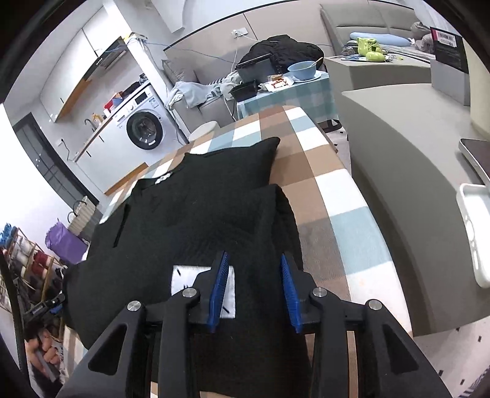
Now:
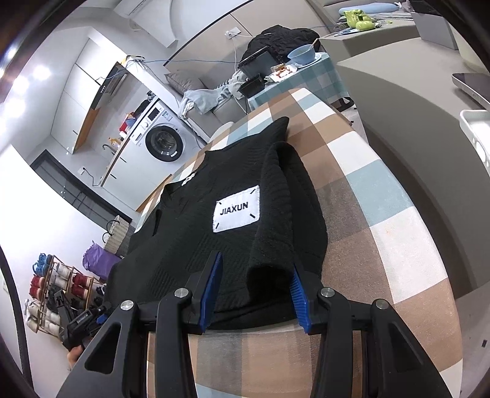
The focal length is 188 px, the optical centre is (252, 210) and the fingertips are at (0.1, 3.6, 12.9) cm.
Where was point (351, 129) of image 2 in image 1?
[342, 165]
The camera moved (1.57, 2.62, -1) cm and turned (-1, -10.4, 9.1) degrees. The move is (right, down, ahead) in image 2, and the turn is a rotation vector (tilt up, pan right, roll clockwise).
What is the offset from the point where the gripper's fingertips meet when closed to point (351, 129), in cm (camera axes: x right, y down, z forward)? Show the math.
In image 1: (342, 165)
Lens distortion: too large to triangulate
Depth by eye ≈ 22.2 cm
Right of the camera ≈ 14.1 cm
Down from the camera ≈ -11.6 cm
Offset = (right, down, depth) - fingertips = (14.1, -11.6, 22.2) - (0.1, 3.6, 12.9) = (14.0, -15.2, 9.3) cm
Between the fingers? no
